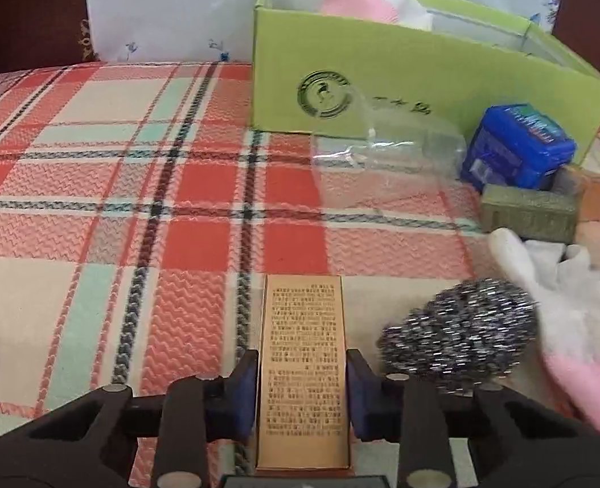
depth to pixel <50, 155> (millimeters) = 246
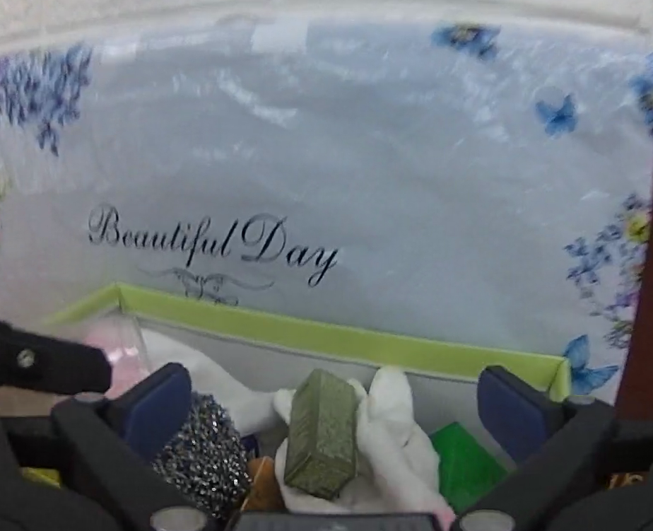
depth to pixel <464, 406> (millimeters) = 261
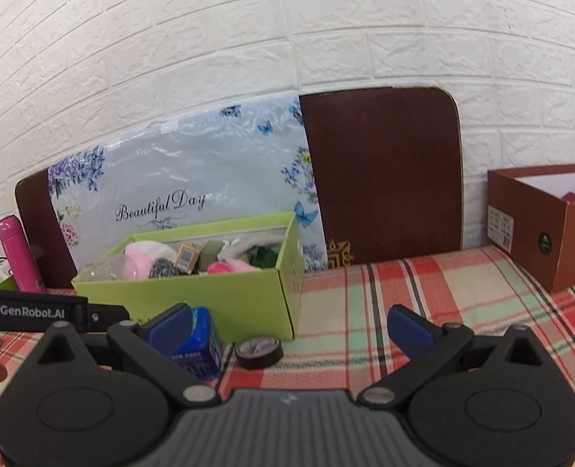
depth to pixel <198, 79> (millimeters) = 388
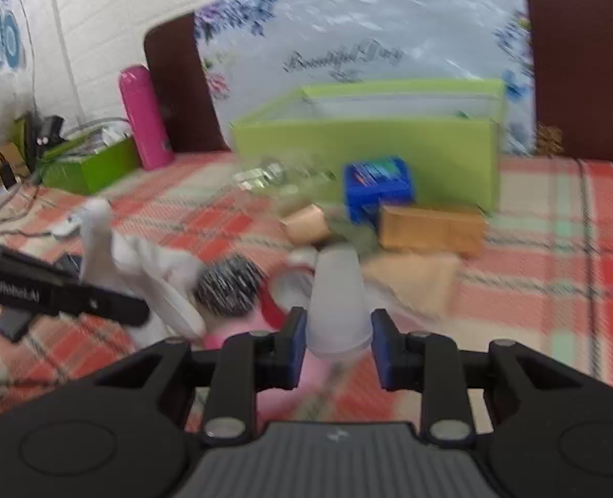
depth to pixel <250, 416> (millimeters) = 64
